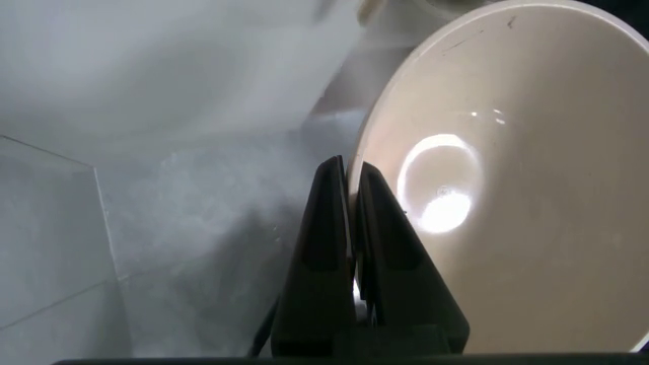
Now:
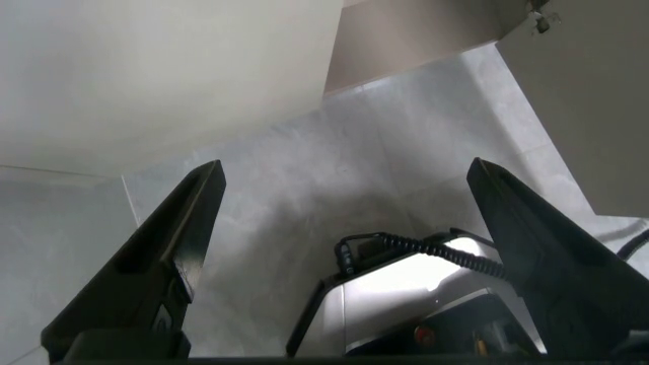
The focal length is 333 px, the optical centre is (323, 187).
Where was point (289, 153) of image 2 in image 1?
[264, 165]
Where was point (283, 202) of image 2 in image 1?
[253, 209]
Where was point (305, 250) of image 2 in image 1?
[269, 256]
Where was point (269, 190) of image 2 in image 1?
[241, 196]
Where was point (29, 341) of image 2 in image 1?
[14, 314]
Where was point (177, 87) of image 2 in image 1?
[203, 95]
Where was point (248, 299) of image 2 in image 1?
[209, 300]
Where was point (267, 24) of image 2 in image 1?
[293, 59]
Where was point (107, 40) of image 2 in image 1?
[182, 53]
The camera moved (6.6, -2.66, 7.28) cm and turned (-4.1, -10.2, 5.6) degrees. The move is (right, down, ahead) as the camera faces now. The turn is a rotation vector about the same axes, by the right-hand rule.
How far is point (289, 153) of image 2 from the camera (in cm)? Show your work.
Match in image 1: (264, 165)
Lens distortion: small
Without the rotation = (264, 165) rotated by (4.1, 10.2, -5.6) degrees = (321, 144)
Disparity in x = 321 - 289 = 32 px
Pixels from centre = 321 - 323 = -2 px
Depth = (focal length * move right - pixels from centre * move ahead) / disparity = (333 * 6.6 - (-2) * 7.28) / 32 = (2197.8 - (-14.56)) / 32 = 2212.36 / 32 = 69.1 cm
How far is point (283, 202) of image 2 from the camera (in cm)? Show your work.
Match in image 1: (253, 209)
Lens distortion: small
Without the rotation = (253, 209) rotated by (4.1, 10.2, -5.6) degrees = (315, 189)
Disparity in x = 315 - 283 = 32 px
Pixels from centre = 315 - 323 = -8 px
Depth = (focal length * move right - pixels from centre * move ahead) / disparity = (333 * 6.6 - (-8) * 7.28) / 32 = (2197.8 - (-58.24)) / 32 = 2256.04 / 32 = 70.5 cm
